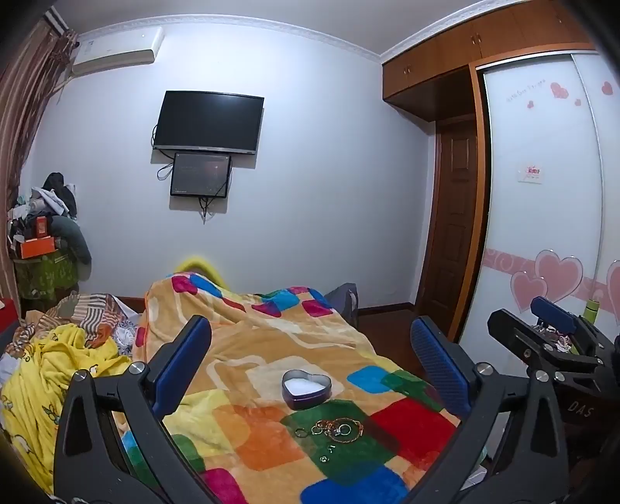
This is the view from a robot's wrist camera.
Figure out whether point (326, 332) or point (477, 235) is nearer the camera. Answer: Point (326, 332) is closer to the camera.
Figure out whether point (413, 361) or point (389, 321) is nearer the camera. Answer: Point (413, 361) is closer to the camera.
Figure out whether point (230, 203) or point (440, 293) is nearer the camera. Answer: Point (230, 203) is closer to the camera.
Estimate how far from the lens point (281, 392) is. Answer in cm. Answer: I'd say 42 cm.
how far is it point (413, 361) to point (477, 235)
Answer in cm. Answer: Roughly 99 cm.
